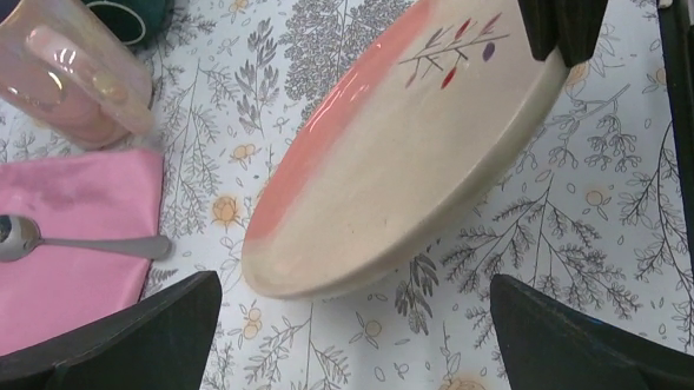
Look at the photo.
Input: Suppose a half-photo thumbnail must exclude the spoon at <15, 235>. Which half, right or left, should it show?
Output: Right.
Input: If the photo were read like a map with north at the top, which of the spoon at <15, 235> or the pink mug at <59, 65> would be further south?
Output: The spoon.
Input: If the pink mug at <59, 65> were pushed to the right in the image, would it end up nearer the photo's centre?
Output: Yes.
